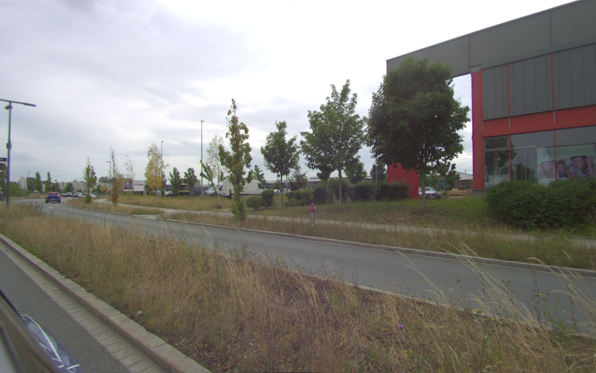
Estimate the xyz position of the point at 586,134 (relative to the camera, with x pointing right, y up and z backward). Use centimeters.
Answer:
(2054, 348, -2167)

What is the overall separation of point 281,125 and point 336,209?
25.4 feet

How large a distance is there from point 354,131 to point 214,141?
15469mm

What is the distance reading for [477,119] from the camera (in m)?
21.0

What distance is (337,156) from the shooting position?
840 inches

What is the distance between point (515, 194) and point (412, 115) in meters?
5.23

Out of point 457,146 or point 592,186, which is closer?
point 592,186

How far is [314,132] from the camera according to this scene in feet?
60.7

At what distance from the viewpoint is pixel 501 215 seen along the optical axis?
46.0ft

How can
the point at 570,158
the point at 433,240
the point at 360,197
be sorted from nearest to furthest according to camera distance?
the point at 433,240
the point at 570,158
the point at 360,197

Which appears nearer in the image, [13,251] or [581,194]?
[13,251]

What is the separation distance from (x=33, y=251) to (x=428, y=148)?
51.7ft

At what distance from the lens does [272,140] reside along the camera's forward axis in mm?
23016

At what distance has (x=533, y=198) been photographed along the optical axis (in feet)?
39.5

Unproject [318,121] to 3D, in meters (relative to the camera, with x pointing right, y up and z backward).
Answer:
(1.62, 3.95, -19.70)

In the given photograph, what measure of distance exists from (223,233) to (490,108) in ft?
62.3

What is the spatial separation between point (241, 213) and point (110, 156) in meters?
18.3

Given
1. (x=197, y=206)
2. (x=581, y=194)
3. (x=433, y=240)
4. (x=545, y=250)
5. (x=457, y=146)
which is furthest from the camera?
(x=197, y=206)

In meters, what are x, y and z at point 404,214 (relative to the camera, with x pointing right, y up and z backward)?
(5.98, -1.51, -16.58)

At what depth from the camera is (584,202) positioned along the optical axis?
11403 millimetres

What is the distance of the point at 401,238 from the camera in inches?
432

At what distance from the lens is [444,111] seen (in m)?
14.2

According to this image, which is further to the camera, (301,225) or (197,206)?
(197,206)
